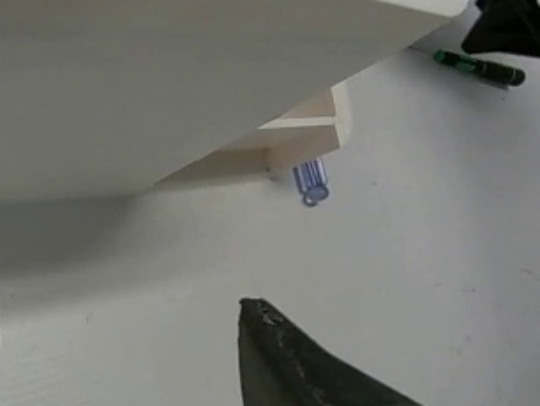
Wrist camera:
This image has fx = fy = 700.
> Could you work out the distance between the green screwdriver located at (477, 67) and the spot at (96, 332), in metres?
0.430 m
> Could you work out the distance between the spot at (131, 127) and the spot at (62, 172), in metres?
0.071 m
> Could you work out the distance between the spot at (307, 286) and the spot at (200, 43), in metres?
0.316 m
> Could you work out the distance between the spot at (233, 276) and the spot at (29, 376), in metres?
0.157 m
